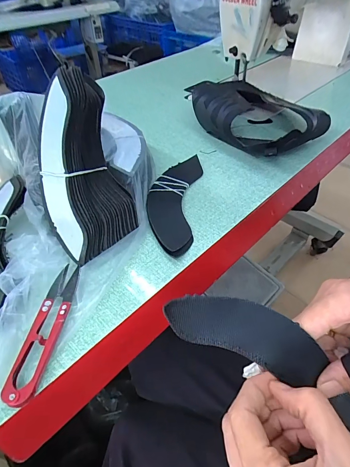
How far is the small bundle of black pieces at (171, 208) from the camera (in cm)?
35.8
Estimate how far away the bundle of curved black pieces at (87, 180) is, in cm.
29.6
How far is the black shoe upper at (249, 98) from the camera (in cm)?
47.4
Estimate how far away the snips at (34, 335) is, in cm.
24.3
